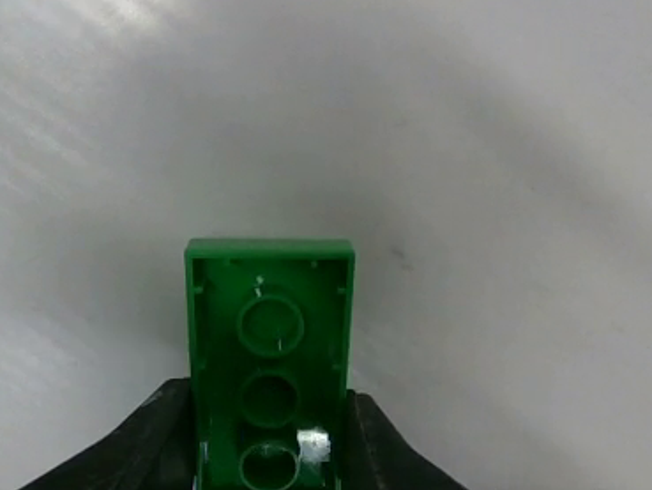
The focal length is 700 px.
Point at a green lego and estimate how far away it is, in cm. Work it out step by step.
Location: (267, 301)
Opposite edges: (193, 385), (345, 385)
Size in pixels = 345 - 193 = 152 px
Actual size ≈ 3.2 cm
Distance from the camera = focal length · actual size / size in pixels = 700 · 3.2 / 152 = 14.7 cm
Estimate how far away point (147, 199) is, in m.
0.154
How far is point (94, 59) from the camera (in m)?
0.143
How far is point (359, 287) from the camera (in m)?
0.167
